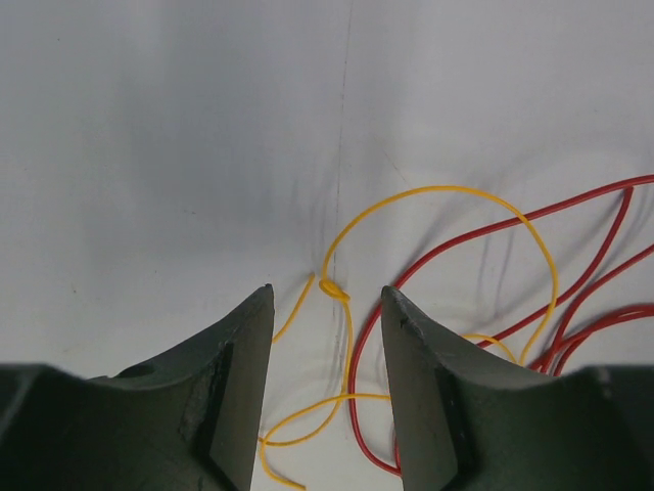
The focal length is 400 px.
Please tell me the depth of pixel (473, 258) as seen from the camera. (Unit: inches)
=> Around 7.6 inches
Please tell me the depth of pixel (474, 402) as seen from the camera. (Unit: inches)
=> Around 2.1 inches
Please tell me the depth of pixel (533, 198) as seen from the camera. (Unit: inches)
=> Around 7.5 inches
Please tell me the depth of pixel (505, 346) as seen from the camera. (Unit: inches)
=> Around 8.3 inches
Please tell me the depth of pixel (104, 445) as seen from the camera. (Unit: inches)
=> Around 1.8 inches
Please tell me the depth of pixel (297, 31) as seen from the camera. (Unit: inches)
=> Around 5.9 inches
